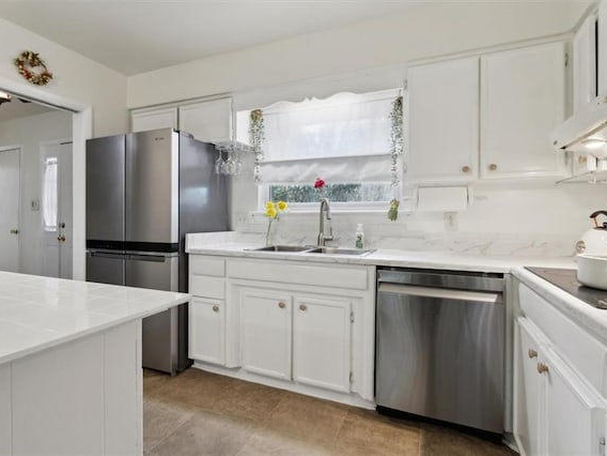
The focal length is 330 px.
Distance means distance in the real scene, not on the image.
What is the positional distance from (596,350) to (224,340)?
1985 millimetres

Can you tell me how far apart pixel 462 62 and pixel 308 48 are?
43.1 inches

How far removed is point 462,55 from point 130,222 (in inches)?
101

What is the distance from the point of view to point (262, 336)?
2165 mm

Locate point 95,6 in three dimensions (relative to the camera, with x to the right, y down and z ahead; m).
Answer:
(-1.42, -1.51, 2.16)

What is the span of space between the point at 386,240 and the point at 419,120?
848 mm

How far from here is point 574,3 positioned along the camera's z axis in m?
1.84

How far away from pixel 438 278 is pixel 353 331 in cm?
58

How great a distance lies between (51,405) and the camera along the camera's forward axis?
0.73 metres

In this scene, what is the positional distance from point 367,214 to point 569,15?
5.21 feet

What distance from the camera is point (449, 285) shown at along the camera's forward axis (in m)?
1.72

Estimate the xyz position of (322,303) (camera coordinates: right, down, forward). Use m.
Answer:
(0.11, 0.46, 2.00)

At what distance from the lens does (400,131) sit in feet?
7.84

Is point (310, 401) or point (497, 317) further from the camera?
point (310, 401)

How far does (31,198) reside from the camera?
13.5 ft

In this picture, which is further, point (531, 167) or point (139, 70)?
point (139, 70)

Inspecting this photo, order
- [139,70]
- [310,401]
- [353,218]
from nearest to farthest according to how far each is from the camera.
[310,401] < [353,218] < [139,70]

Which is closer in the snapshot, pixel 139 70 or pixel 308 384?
pixel 308 384

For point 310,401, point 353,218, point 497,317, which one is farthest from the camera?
point 353,218

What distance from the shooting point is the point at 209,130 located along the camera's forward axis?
9.44ft

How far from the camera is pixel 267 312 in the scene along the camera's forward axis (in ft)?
7.03

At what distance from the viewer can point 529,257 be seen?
206cm

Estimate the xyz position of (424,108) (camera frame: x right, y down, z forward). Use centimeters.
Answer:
(78, -77, 214)
